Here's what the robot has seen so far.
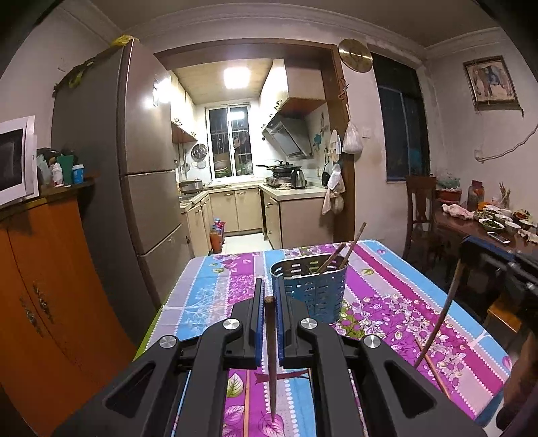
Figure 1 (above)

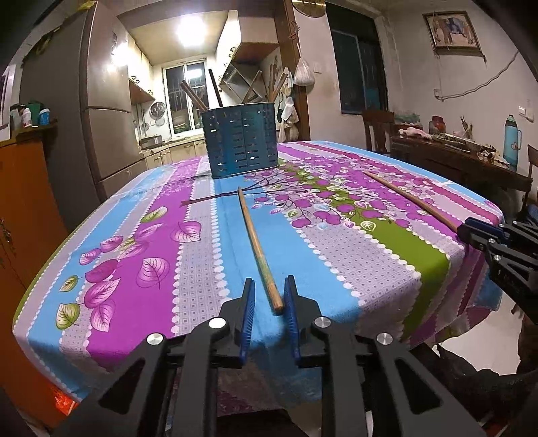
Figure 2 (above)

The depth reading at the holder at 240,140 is 0.4m.
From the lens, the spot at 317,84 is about 1.4m away.
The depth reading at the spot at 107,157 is 0.7m.
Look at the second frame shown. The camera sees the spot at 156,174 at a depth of 0.6m.
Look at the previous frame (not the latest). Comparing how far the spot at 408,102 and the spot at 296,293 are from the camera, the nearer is the spot at 296,293.
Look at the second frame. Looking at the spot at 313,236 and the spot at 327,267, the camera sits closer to the spot at 327,267.
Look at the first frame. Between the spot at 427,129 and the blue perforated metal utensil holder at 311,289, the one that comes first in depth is the blue perforated metal utensil holder at 311,289.
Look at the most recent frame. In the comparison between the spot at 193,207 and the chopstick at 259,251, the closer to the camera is the chopstick at 259,251.
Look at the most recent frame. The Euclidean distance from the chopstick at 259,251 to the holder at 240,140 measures 0.3m.
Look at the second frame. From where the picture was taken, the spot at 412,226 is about 0.2m away.
